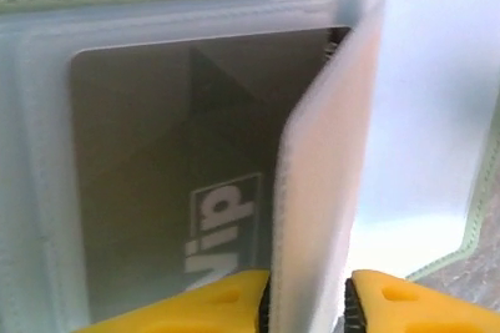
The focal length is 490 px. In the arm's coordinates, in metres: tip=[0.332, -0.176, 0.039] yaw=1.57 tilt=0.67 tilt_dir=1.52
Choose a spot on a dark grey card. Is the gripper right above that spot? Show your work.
Dark grey card: at (173, 159)
Spot straight below the gripper: (308, 288)
Offset right in the picture ≈ -0.013 m
Offset up in the picture ≈ 0.022 m
Picture right, in the arm's axes = (cos(yaw), sin(yaw)) = (cos(1.57), sin(1.57)) = (0.001, 1.000)
Picture up, in the arm's axes = (-sin(yaw), cos(yaw)) = (-1.000, 0.001)
Move = offset right × picture right + offset up × picture up = -0.013 × (0.001, 1.000) + 0.022 × (-1.000, 0.001) = (-0.022, -0.013) m
New position = tip + move = (0.332, -0.176) + (-0.022, -0.013) = (0.310, -0.189) m
Length of the move = √((-0.022)² + (-0.013)²) = 0.026 m
Lined up (within 0.02 m)? 0.026 ≥ 0.02, so no
